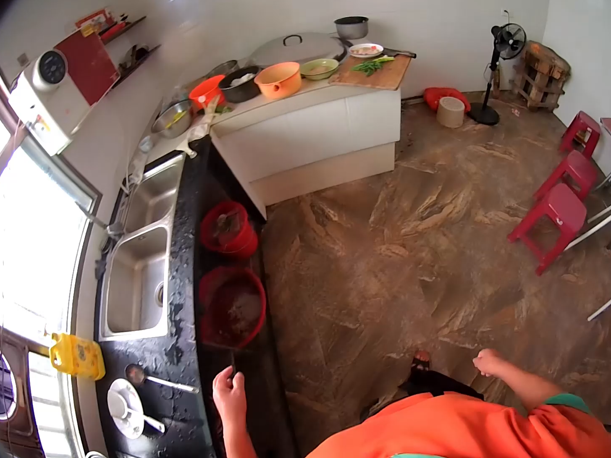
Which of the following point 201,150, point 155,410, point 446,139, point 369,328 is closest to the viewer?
point 155,410

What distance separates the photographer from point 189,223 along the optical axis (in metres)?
0.83

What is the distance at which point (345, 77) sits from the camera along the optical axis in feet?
3.46

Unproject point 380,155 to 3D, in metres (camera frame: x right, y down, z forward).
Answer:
(0.483, -0.484, 1.594)

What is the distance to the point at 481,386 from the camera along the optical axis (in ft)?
3.07

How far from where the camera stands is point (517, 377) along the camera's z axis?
0.31m

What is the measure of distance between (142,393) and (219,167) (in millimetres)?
1039

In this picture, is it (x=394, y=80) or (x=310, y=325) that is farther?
(x=310, y=325)

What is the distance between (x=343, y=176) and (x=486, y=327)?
4.231ft

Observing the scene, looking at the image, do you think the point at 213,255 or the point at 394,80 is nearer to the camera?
the point at 394,80

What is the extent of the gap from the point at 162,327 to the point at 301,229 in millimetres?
1103

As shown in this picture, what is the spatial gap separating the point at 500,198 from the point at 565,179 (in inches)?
24.08

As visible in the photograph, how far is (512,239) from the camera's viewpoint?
122.0 centimetres

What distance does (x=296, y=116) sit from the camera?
1.22 m

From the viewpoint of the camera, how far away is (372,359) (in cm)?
116.1

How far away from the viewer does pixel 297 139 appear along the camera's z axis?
54.14 inches

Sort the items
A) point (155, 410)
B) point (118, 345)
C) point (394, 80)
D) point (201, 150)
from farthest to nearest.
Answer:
1. point (201, 150)
2. point (394, 80)
3. point (118, 345)
4. point (155, 410)

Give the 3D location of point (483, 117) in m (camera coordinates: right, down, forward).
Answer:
(1.670, -1.089, 1.878)

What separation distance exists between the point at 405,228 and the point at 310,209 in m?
0.62

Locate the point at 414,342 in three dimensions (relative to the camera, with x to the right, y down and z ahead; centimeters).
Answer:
(54.6, 58.1, 114.2)

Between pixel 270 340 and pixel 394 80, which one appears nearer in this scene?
pixel 394 80

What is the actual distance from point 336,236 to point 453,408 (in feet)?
4.45

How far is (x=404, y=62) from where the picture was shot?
3.342ft
